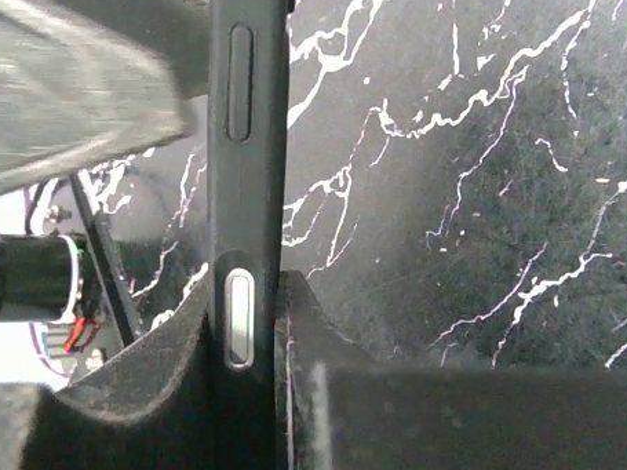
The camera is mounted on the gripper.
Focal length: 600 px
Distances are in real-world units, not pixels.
Checking: how far is the spot at (119, 335) from the spot at (53, 153)? -> About 31.1 centimetres
Checking: how far is the spot at (613, 356) from the spot at (551, 44)? -> About 8.9 centimetres
Checking: how far is the spot at (170, 229) from the spot at (325, 29)? -> About 15.3 centimetres
I need to know if the spot at (613, 356) is closer than 10 centimetres to the camera. -> No
The spot at (409, 221) or the spot at (170, 229): which one is farther away from the camera? -> The spot at (170, 229)
Give me the range from the camera to the spot at (325, 29). -> About 25.2 centimetres
Between the spot at (53, 153) and the spot at (551, 44), which is further from where the shot was taken? -> The spot at (551, 44)
Depth of the spot at (119, 335) from the viewer? -> About 38.2 centimetres
